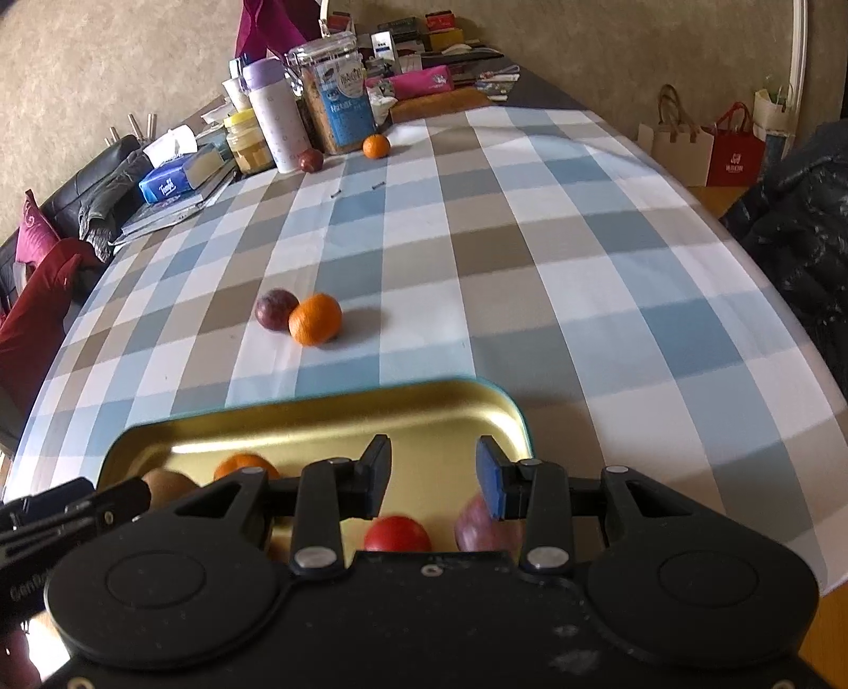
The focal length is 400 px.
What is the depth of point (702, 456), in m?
0.184
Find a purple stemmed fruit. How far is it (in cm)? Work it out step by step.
Location: (275, 305)
Edges: (267, 329), (282, 289)
Span in the image = sqrt((282 - 267)^2 + (329 - 289)^2) = 43 px
Physical span ≈ 3.3 cm
Distance = focal length * physical span / span in the image = 400 * 3.3 / 43 = 30.7 cm
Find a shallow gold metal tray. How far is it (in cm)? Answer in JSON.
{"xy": [434, 424], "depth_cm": 22.8}
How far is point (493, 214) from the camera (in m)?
0.362
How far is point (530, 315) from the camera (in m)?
0.274
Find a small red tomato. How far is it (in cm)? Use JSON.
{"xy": [390, 534], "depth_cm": 16.7}
